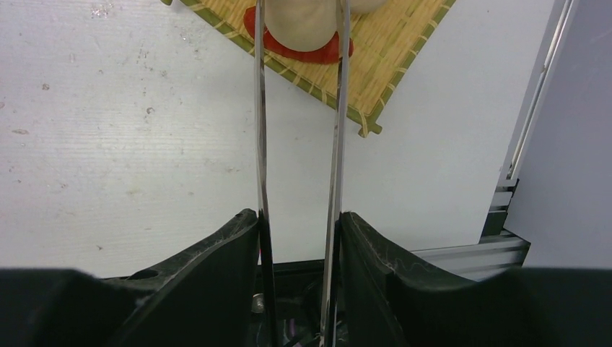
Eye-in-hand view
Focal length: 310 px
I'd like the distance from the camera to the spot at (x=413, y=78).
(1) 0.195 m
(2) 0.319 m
(2)

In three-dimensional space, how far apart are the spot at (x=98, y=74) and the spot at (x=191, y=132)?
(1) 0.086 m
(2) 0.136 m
(1)

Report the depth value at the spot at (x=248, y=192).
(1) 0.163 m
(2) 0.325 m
(2)

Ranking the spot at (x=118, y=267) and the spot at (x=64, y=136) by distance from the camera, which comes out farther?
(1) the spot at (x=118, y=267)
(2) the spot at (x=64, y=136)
(1)

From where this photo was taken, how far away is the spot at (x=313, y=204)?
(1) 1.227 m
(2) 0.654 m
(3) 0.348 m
(3)

